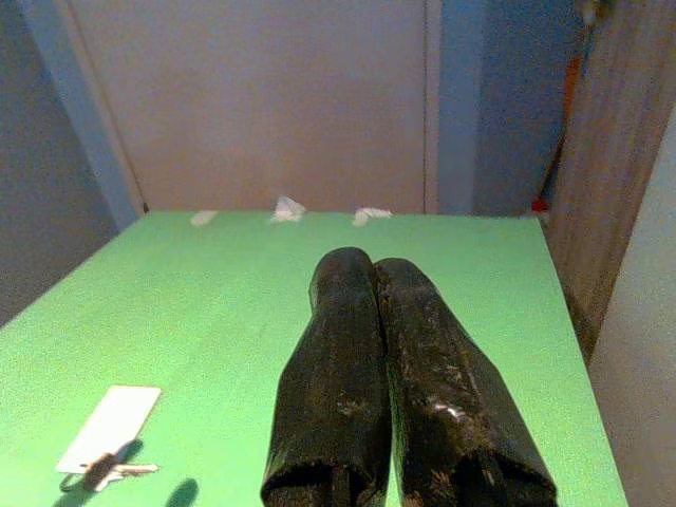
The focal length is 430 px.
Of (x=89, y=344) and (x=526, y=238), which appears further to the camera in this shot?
(x=526, y=238)

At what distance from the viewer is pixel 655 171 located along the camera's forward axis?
0.35 m

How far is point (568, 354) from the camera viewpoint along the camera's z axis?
39.0 cm

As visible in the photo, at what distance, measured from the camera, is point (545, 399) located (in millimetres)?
348

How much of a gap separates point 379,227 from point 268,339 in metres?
0.28

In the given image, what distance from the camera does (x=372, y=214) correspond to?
669mm

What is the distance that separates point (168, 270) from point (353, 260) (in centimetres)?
56.1

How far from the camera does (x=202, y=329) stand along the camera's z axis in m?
0.47

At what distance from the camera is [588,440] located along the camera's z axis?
1.029 feet

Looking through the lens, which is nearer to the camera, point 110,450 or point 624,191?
point 110,450

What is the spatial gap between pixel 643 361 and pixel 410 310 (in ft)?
1.21

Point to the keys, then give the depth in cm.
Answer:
(106,470), 32.6 cm

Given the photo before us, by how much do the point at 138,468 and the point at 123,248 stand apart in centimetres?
41.4

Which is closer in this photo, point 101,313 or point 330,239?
point 101,313

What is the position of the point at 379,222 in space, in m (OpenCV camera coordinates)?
(0.062, -0.047, 0.658)

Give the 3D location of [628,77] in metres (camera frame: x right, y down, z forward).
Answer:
(0.427, -0.259, 0.621)

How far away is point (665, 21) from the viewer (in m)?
0.54

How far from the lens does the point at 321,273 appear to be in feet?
0.28
